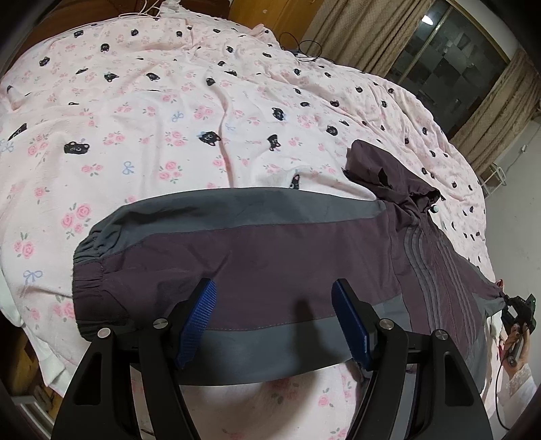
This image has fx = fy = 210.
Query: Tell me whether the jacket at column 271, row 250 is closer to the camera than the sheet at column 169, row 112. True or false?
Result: True.
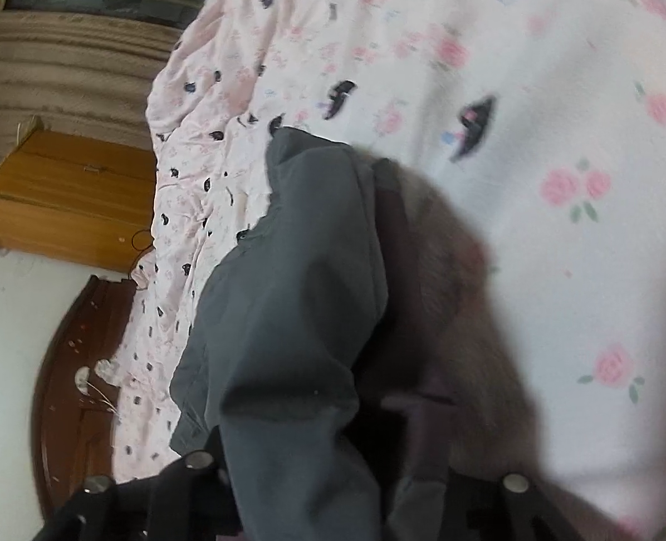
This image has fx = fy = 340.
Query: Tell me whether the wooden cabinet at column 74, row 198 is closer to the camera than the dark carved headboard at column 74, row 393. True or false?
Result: False.
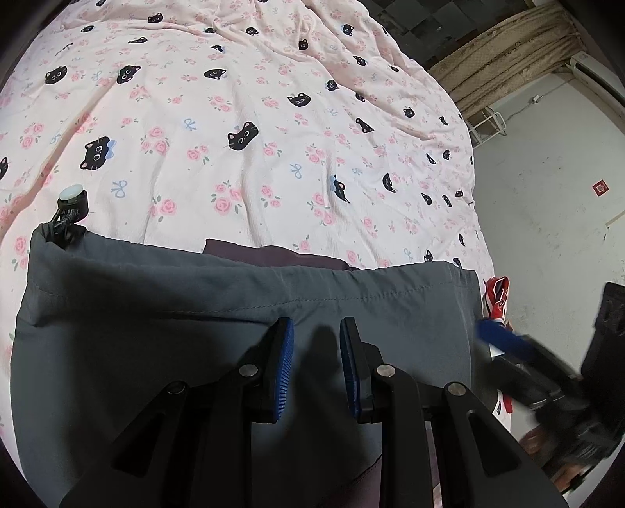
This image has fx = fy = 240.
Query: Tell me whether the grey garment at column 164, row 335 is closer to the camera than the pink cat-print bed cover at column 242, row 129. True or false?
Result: True.
